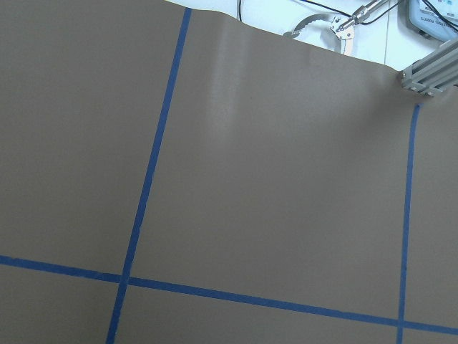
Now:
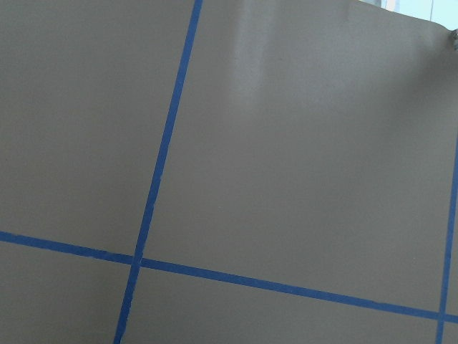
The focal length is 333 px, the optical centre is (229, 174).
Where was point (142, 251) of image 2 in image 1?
[130, 270]
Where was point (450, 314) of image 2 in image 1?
[408, 321]
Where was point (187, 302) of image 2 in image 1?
[171, 316]
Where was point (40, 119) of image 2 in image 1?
[37, 153]
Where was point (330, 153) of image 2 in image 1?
[296, 179]
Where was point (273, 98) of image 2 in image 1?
[245, 132]
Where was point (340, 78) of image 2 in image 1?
[304, 113]
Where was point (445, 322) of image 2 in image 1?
[404, 328]
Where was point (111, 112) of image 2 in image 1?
[102, 146]
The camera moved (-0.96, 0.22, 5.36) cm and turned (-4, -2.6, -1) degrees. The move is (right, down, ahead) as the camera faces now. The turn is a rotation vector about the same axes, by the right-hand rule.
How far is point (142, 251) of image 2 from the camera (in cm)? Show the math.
Match in image 1: (130, 270)
Lens distortion: small
Corrected for the turn = (130, 270) rotated by (4, 2.6, 1) degrees = (146, 243)
Parallax in y = 243 - 251 = -8 px, too small to triangulate
Estimated depth ~ 38.2 cm
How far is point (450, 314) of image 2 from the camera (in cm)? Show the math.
Match in image 1: (408, 321)
Lens distortion: small
Corrected for the turn = (408, 321) rotated by (4, 2.6, 1) degrees = (420, 300)
Parallax in x = 420 - 450 = -30 px
Pixels from centre = 420 - 229 = 191 px
Depth = (focal length * move right - pixels from centre * move ahead) / parallax = (333 * (-0.96) - 191 * 5.36) / (-30) = (-319.68 - 1023.76) / (-30) = -1343.44 / (-30) = 44.8 cm
